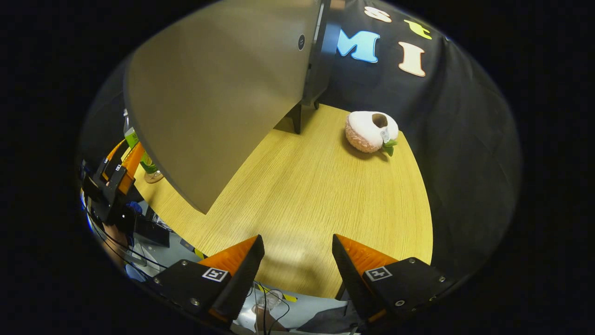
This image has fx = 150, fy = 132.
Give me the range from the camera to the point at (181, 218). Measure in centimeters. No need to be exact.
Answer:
21
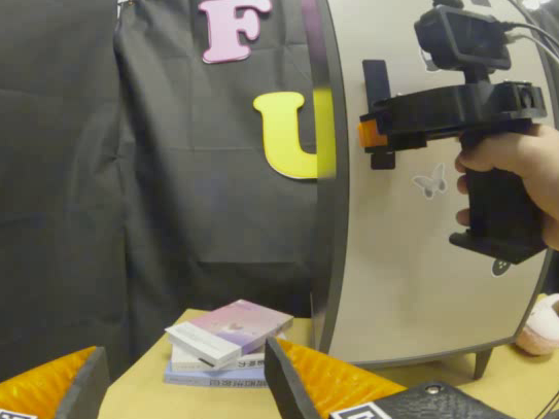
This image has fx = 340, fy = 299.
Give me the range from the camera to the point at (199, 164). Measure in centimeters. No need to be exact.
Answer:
106
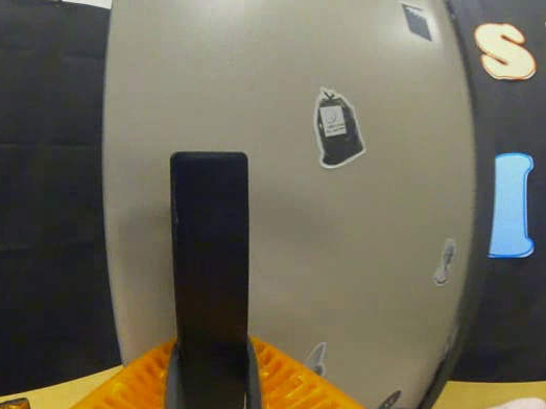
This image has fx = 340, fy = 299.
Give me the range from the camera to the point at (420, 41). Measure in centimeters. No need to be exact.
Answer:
25
